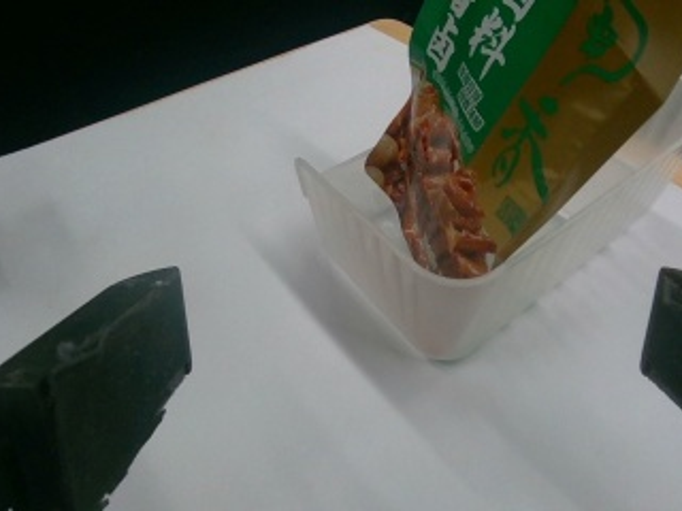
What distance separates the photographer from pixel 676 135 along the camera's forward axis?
0.287 m

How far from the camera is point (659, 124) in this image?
0.296 meters

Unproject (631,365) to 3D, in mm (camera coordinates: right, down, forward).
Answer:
(165, 62, 250)

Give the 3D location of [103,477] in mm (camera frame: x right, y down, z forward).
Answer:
(-32, 31, 65)

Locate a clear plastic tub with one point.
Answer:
(478,292)

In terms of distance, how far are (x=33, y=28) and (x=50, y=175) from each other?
716 millimetres

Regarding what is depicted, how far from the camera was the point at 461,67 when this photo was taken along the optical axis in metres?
0.218

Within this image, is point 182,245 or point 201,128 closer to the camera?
point 182,245

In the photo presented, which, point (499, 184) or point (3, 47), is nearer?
point (499, 184)

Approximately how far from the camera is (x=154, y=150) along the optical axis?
16.47 inches

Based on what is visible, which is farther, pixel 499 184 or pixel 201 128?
pixel 201 128

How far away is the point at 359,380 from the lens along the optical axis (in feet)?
0.856

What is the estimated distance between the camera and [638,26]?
5.13 inches

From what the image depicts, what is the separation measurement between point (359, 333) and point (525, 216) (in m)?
0.131

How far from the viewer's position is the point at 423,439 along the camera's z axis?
0.236 meters

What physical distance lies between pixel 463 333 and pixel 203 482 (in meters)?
0.149

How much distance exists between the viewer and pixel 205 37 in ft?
3.789

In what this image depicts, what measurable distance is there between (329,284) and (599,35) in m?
0.208
